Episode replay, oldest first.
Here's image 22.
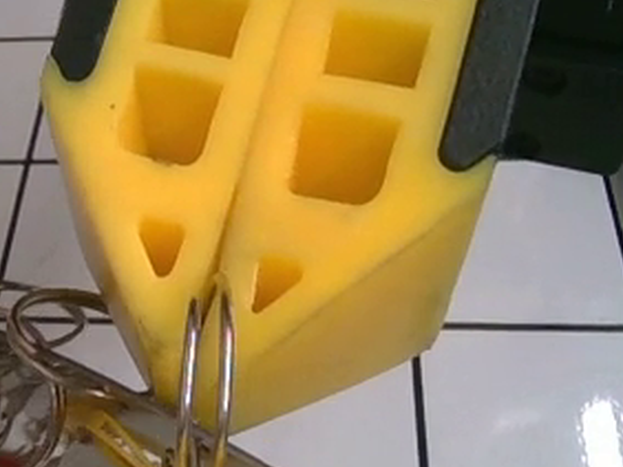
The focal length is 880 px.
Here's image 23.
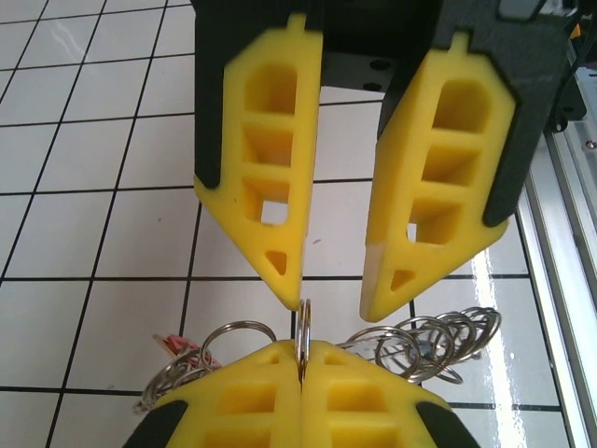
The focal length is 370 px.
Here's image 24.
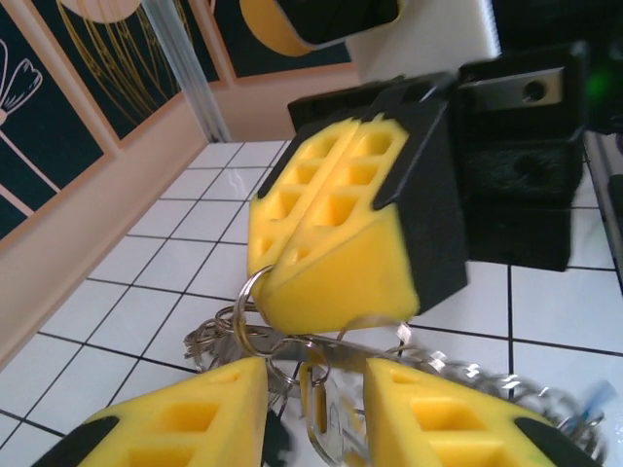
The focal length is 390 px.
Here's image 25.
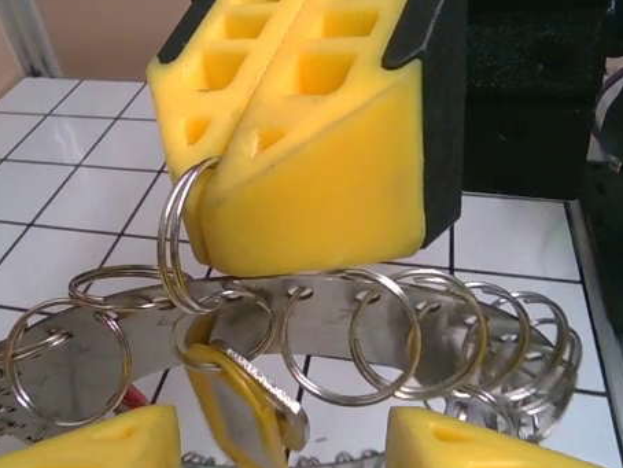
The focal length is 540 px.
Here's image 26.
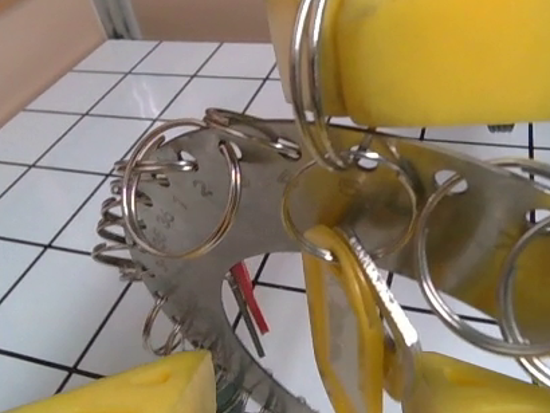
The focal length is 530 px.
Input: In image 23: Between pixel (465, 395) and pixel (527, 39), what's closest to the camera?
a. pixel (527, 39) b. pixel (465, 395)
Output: a. pixel (527, 39)
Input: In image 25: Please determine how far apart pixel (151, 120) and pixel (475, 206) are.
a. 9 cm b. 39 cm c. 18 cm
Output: b. 39 cm
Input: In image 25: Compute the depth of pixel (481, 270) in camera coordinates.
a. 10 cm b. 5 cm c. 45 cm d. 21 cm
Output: c. 45 cm
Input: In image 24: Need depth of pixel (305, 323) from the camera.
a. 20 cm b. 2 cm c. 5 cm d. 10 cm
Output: d. 10 cm
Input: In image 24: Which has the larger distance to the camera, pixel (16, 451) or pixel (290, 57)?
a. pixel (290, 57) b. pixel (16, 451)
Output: a. pixel (290, 57)
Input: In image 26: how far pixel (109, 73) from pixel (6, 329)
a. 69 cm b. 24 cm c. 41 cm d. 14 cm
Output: c. 41 cm
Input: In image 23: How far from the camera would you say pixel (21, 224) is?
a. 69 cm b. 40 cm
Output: b. 40 cm
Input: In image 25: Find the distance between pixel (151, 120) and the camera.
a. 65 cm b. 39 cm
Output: a. 65 cm
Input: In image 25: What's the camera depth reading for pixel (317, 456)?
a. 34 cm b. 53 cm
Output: a. 34 cm
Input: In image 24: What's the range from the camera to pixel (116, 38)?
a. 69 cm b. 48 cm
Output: a. 69 cm
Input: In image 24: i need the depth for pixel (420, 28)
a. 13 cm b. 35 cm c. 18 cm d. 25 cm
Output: a. 13 cm
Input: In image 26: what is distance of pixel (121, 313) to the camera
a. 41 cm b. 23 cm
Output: a. 41 cm
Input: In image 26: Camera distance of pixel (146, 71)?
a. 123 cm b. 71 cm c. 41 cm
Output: b. 71 cm
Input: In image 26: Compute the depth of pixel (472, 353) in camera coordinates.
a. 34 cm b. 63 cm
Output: a. 34 cm
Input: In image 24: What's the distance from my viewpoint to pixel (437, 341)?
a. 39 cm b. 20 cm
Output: a. 39 cm
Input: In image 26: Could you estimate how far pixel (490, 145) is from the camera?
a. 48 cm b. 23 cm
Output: a. 48 cm
